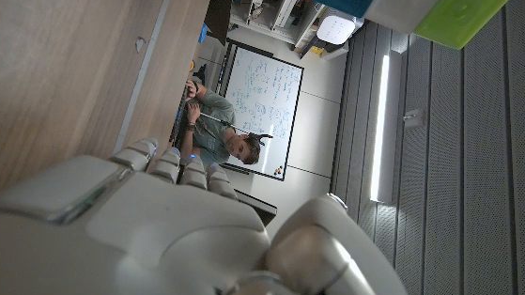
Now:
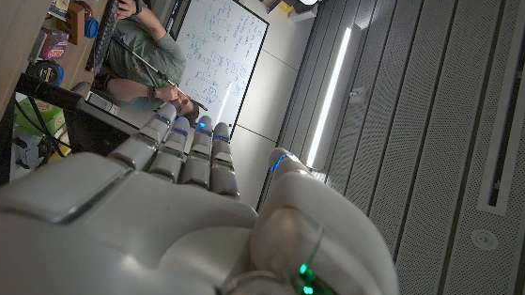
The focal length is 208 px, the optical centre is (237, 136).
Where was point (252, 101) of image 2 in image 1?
[298, 141]
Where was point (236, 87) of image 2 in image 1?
[281, 130]
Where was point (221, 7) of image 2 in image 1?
[258, 65]
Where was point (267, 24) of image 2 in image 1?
[301, 69]
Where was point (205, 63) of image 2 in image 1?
[250, 114]
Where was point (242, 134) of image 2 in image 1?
[294, 174]
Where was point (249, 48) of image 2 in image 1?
[288, 93]
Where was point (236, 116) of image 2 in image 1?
[285, 158]
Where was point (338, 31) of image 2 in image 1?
[375, 60]
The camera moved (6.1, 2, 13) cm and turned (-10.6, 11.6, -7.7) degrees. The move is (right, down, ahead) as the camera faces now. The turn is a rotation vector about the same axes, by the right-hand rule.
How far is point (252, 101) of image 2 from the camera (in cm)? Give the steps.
In image 1: (298, 141)
Lens distortion: small
With the camera's turn undone = (298, 141) rotated by (10.6, -11.6, 7.7) degrees = (256, 108)
Disparity in y = 108 - 101 = 7 px, too small to triangulate
Estimated depth ≈ 235.7 cm
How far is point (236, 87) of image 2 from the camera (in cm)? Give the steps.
In image 1: (281, 130)
Lens distortion: small
With the camera's turn undone = (281, 130) rotated by (10.6, -11.6, 7.7) degrees = (242, 95)
Disparity in y = 95 - 87 = 8 px, too small to triangulate
Estimated depth ≈ 207.2 cm
